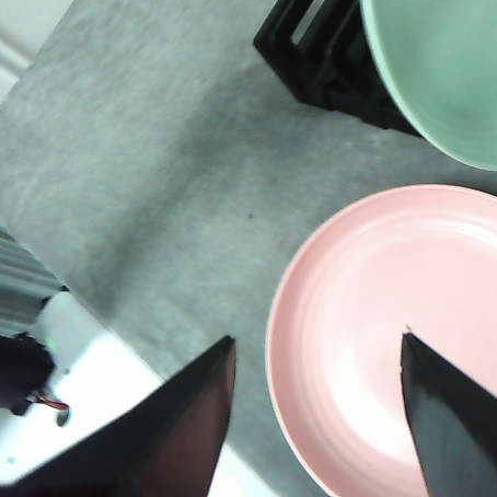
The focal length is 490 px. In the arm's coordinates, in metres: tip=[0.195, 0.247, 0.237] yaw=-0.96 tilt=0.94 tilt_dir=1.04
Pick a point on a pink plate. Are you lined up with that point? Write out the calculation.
Pink plate: pixel (449, 321)
Spot straight below the gripper: (493, 424)
Gap right in the picture ~ -0.017 m
Gap up in the picture ~ 0.061 m
Picture right, in the arm's axes = (cos(yaw), sin(yaw)) = (cos(-0.96), sin(-0.96)) = (0.574, -0.819)
Picture up, in the arm's axes = (-sin(yaw), cos(yaw)) = (0.819, 0.574)
Move = gap right * picture right + gap up * picture up = -0.017 * (0.574, -0.819) + 0.061 * (0.819, 0.574) = (0.040, 0.049) m
Goal = tip + move = (0.195, 0.247) + (0.040, 0.049) = (0.235, 0.296) m
Distance to move = sqrt(0.040**2 + 0.049**2) = 0.063 m
Lined up (within 0.02 m)? 0.063 >= 0.02, so no
